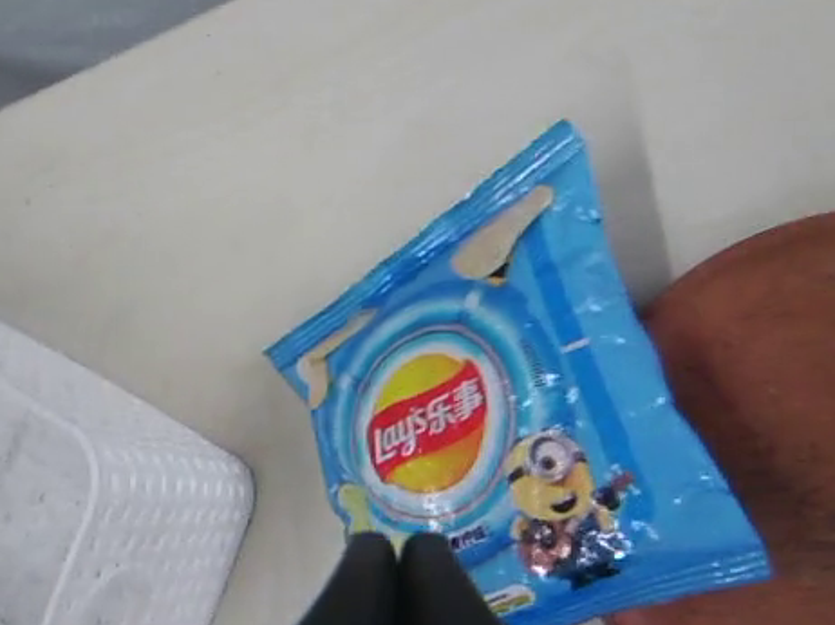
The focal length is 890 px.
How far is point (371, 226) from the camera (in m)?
0.32
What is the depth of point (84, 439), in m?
0.27
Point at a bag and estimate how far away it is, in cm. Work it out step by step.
Location: (506, 398)
Endpoints: (418, 236), (589, 618)
Size in the image = √((589 − 418)² + (618 − 236)²) = 419 px
True size ≈ 12.4 cm
Distance from the camera = focal length × true size ÷ size in the image = 890 × 12.4 ÷ 419 = 26.3 cm
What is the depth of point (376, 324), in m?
0.29
